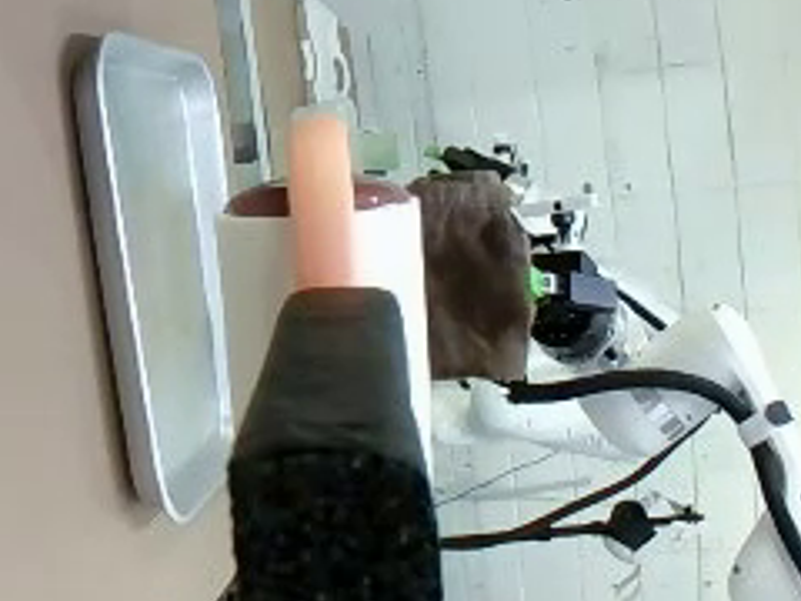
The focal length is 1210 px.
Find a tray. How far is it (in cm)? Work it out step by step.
Location: (148, 101)
Opposite edges: (140, 41), (193, 516)
Size in pixels = √((193 - 140)² + (516 - 41)²) = 478 px
Actual size ≈ 36.4 cm
Depth = focal length · actual size / size in pixels = 1210 · 36.4 / 478 = 92.1 cm
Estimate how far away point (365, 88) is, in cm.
365.6
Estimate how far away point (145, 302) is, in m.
0.918
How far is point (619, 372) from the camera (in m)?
1.106
